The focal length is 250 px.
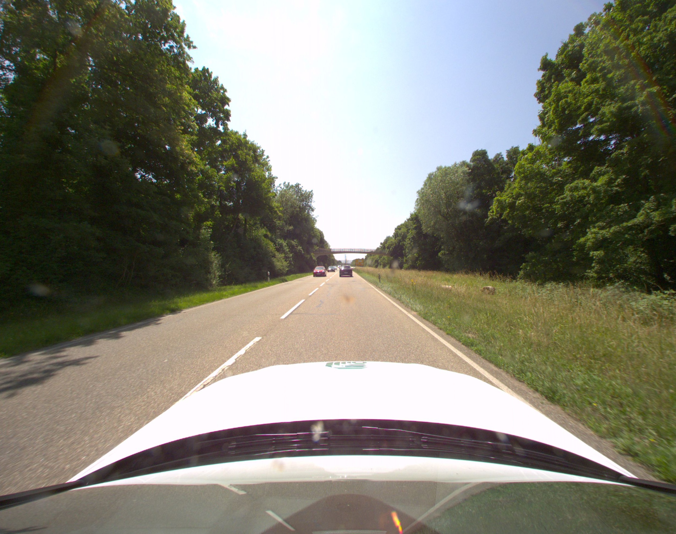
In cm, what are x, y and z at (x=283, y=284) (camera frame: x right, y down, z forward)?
(-511, 159, 2183)

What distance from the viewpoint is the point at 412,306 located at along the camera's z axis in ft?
28.6

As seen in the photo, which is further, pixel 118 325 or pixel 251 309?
pixel 251 309

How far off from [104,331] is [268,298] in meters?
6.42

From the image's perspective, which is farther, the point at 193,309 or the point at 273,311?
the point at 193,309

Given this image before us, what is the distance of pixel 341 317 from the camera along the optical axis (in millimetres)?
7381

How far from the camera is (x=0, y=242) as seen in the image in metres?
8.33

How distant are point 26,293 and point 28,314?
44.4 inches

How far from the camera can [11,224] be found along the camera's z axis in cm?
1105

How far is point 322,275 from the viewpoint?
36.6 meters

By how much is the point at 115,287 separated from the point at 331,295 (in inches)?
405

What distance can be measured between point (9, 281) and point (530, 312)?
15.1 meters

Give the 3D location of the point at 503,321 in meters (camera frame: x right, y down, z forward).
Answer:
(3.99, 1.37, 6.27)

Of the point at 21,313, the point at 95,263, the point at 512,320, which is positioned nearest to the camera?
the point at 512,320

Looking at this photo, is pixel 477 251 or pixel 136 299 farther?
pixel 477 251

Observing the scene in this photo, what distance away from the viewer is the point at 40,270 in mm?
8956

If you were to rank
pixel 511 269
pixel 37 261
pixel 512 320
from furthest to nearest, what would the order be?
pixel 511 269 → pixel 37 261 → pixel 512 320

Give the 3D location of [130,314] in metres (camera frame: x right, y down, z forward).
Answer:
(-6.07, 1.39, 7.24)

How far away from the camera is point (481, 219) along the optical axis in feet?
96.4

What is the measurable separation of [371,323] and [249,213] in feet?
83.6

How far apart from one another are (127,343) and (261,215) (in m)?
26.4

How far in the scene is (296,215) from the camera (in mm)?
52661

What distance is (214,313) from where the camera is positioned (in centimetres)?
819
